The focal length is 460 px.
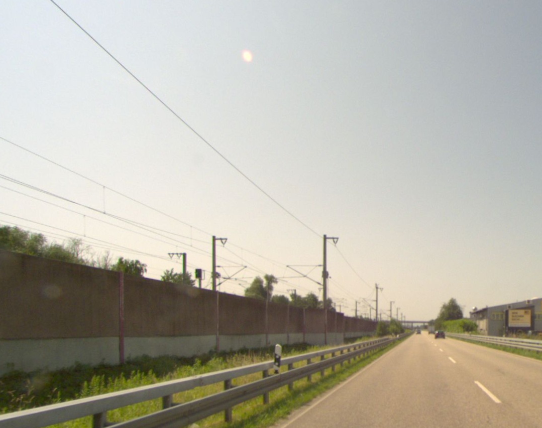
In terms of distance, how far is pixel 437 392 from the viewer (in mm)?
10470

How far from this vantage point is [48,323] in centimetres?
1470

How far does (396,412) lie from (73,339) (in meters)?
10.6

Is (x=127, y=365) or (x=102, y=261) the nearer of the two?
(x=127, y=365)

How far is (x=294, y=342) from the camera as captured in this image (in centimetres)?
3668

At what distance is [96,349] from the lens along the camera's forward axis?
53.1 ft

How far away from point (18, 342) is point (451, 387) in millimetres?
11262

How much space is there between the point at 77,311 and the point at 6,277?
244 centimetres

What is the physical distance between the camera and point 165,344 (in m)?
19.6

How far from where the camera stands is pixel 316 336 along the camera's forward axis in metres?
41.1

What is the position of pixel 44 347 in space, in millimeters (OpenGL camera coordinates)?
(-5830, -3758, -14382)

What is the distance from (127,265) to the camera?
77373 millimetres

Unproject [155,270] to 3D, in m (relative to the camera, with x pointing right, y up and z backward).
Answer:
(-16.70, -9.32, -80.80)

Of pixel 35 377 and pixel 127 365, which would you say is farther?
pixel 127 365

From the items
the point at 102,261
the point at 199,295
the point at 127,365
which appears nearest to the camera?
the point at 127,365

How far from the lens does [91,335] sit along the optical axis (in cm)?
1611

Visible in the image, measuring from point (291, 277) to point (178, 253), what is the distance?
29.3 meters

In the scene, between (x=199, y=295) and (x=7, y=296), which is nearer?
(x=7, y=296)

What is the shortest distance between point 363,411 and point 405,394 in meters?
2.50

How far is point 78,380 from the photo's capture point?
1479 cm

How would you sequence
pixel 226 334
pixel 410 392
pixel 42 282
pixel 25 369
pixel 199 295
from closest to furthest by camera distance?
pixel 410 392 < pixel 25 369 < pixel 42 282 < pixel 199 295 < pixel 226 334

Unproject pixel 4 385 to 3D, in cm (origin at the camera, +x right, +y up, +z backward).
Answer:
(-616, -427, -1291)

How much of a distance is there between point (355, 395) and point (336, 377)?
11.6 ft
